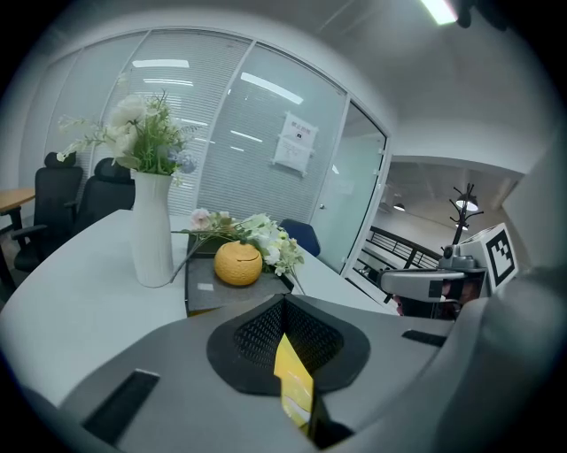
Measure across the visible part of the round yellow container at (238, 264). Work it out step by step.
Real size ≈ 8.5 cm
Opposite edges: (238, 241), (238, 286)
Size in pixels = 286 - 241 = 45 px
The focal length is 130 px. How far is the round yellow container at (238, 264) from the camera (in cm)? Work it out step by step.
Depth = focal length × real size / size in pixels = 130 × 8.5 / 45 = 24.6 cm
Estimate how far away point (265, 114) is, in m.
0.897
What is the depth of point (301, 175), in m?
1.202
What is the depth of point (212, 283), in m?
0.223
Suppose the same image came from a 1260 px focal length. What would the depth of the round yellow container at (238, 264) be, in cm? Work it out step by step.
Depth = focal length × real size / size in pixels = 1260 × 8.5 / 45 = 238.0 cm
